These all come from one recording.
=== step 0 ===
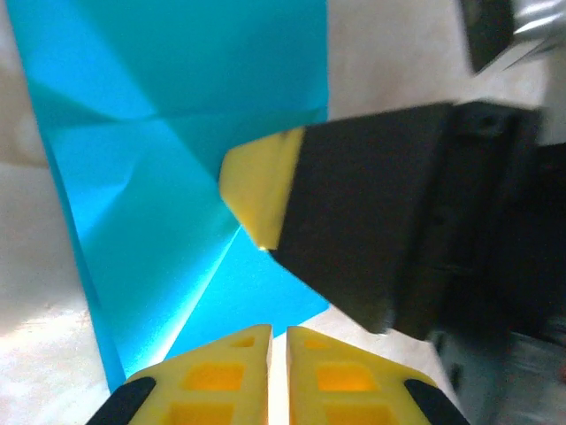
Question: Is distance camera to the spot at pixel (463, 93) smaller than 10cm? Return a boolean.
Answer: False

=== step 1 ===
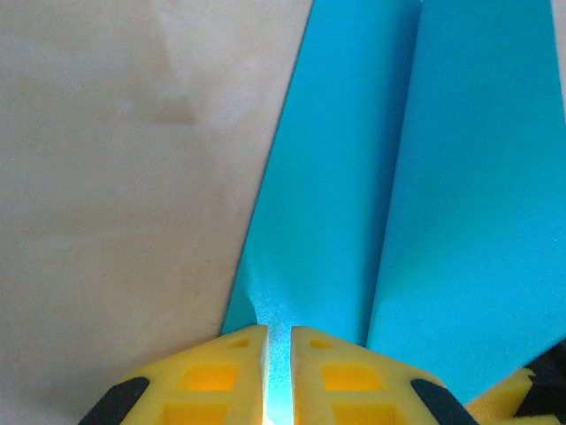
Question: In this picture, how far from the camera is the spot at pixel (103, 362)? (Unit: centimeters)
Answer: Roughly 6.8cm

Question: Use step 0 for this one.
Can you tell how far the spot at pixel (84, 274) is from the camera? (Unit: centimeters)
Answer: Roughly 10.4cm

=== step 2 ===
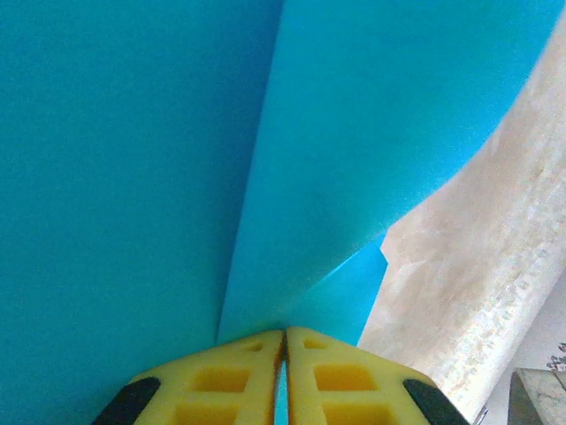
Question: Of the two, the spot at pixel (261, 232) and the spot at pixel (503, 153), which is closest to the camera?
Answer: The spot at pixel (261, 232)

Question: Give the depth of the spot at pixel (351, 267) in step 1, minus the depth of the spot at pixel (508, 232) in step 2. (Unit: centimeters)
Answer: -9.3cm

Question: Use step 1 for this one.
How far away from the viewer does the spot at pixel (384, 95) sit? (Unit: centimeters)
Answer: Roughly 10.4cm

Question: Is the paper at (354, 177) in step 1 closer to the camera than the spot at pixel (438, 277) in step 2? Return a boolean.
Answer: True

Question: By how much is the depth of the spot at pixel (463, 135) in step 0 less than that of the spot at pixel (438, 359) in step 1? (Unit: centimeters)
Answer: 3.1cm

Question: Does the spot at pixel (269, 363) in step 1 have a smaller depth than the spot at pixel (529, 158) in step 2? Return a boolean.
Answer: True

